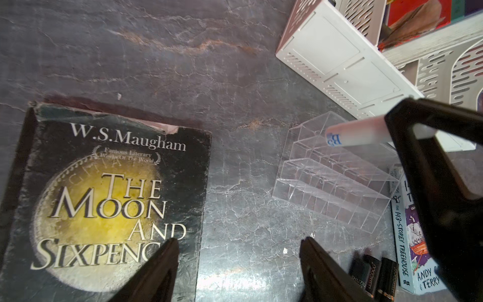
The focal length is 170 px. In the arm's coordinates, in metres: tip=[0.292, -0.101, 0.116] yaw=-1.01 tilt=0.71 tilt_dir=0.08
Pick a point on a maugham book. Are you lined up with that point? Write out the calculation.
Maugham book: pixel (105, 196)
Where the gripper would land if lowered straight down: (205, 210)
Gap right in the image ≈ -0.090 m
Gap up in the image ≈ 0.020 m
Image right, in the arm's axes = (cos(yaw), sin(yaw)) = (cos(-1.01), sin(-1.01)) = (0.532, -0.847)
Image up, in the arm's axes = (-sin(yaw), cos(yaw)) = (0.847, 0.532)
Move = gap right * image right + gap up * image up = -0.090 * (0.532, -0.847) + 0.020 * (0.847, 0.532) = (-0.031, 0.087) m
Target = tip + move = (0.292, -0.101) + (-0.031, 0.087) = (0.261, -0.014) m
Length of the move = sqrt((-0.031)^2 + 0.087^2) = 0.092 m
Lined up (within 0.02 m)? 0.092 >= 0.02, so no
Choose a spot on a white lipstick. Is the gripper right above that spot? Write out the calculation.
White lipstick: pixel (358, 133)
Where the gripper would land if lowered straight down: (205, 210)
Gap right in the image ≈ 0.093 m
Gap up in the image ≈ 0.066 m
Image right, in the arm's axes = (cos(yaw), sin(yaw)) = (cos(-1.01), sin(-1.01)) = (0.532, -0.847)
Image up, in the arm's axes = (-sin(yaw), cos(yaw)) = (0.847, 0.532)
Move = gap right * image right + gap up * image up = 0.093 * (0.532, -0.847) + 0.066 * (0.847, 0.532) = (0.105, -0.044) m
Target = tip + move = (0.292, -0.101) + (0.105, -0.044) = (0.397, -0.145) m
Length of the move = sqrt(0.105^2 + (-0.044)^2) = 0.114 m
Lined up (within 0.02 m)? 0.114 >= 0.02, so no
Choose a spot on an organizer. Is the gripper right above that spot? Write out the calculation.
Organizer: pixel (326, 193)
Where the gripper would land if lowered straight down: (205, 210)
Gap right in the image ≈ 0.182 m
Gap up in the image ≈ 0.011 m
Image right, in the arm's axes = (cos(yaw), sin(yaw)) = (cos(-1.01), sin(-1.01)) = (0.532, -0.847)
Image up, in the arm's axes = (-sin(yaw), cos(yaw)) = (0.847, 0.532)
Move = gap right * image right + gap up * image up = 0.182 * (0.532, -0.847) + 0.011 * (0.847, 0.532) = (0.106, -0.148) m
Target = tip + move = (0.292, -0.101) + (0.106, -0.148) = (0.398, -0.249) m
Length of the move = sqrt(0.106^2 + (-0.148)^2) = 0.182 m
Lined up (within 0.02 m)? 0.182 >= 0.02, so no
